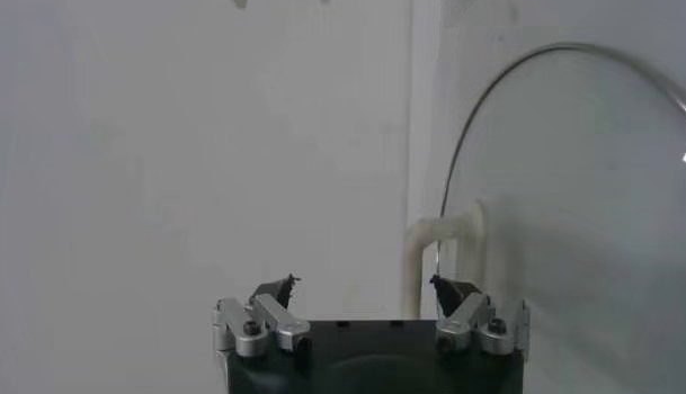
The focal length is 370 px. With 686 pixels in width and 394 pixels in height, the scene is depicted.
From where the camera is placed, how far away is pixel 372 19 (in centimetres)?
56.4

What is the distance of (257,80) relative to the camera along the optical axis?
0.543 metres

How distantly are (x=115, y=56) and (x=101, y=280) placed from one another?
1.023 feet

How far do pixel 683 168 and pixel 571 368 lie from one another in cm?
11.5

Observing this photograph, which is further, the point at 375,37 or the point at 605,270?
the point at 375,37

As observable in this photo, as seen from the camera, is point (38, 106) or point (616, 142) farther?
point (38, 106)

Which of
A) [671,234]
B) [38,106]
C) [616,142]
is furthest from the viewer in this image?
[38,106]

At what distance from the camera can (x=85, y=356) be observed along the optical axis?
0.503 m

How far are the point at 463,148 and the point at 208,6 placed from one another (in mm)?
427

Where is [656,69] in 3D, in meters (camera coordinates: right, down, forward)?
(0.128, -0.052, 0.152)

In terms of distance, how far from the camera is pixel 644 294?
0.497 ft

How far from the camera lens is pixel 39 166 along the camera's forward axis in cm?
49.6

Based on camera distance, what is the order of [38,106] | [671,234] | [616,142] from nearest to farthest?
[671,234]
[616,142]
[38,106]

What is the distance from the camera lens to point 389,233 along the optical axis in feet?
1.864

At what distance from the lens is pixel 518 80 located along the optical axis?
10.09 inches

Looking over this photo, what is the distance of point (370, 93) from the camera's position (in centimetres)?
56.3

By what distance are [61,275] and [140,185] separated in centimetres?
15.9

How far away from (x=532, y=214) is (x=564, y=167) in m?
0.040

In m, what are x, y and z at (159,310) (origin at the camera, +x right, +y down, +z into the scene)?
(-0.259, 0.159, 0.518)

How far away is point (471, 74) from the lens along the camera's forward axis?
0.339 metres

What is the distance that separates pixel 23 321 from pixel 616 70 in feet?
2.229

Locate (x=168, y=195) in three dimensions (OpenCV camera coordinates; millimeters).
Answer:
(-246, -2, 521)

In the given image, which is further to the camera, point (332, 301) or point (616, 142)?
point (332, 301)
